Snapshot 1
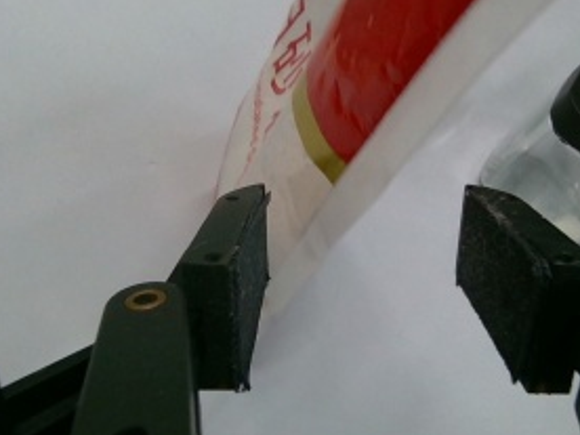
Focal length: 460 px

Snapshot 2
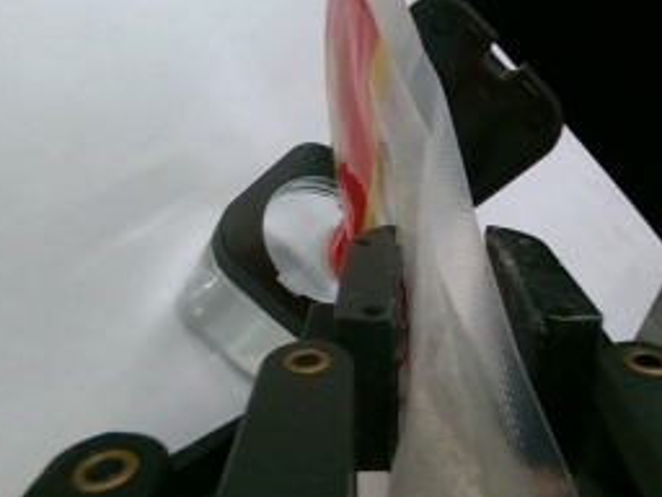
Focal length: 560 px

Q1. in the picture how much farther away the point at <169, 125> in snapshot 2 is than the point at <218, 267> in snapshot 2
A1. 9.9cm.

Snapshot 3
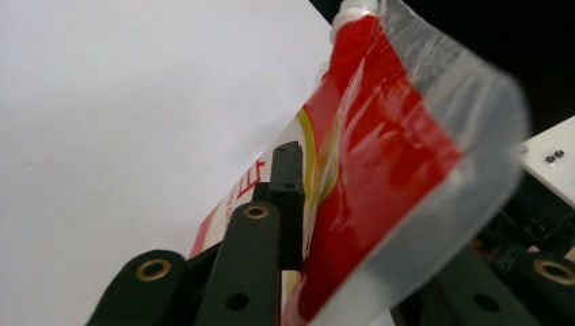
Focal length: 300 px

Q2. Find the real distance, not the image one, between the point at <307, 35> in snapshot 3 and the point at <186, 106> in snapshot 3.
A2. 27.9cm.

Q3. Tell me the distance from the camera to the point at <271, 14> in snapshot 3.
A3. 44.9cm.

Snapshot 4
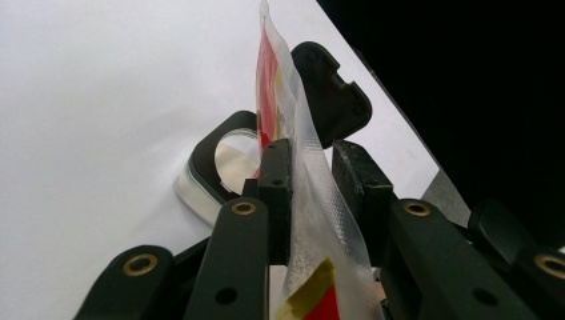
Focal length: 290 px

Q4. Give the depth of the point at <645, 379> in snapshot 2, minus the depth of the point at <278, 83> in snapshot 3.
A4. -30.9cm.

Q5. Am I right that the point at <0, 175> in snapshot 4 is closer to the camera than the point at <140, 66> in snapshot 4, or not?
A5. Yep.

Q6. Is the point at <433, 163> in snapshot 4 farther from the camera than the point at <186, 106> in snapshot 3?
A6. Yep.

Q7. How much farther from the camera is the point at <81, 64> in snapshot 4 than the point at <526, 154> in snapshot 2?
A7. 6.4cm.

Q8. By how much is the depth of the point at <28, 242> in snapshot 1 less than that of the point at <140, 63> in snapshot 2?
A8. 12.3cm.

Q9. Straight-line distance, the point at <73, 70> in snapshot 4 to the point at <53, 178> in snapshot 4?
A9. 10.2cm.

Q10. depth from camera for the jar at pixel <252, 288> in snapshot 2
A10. 20.9cm.

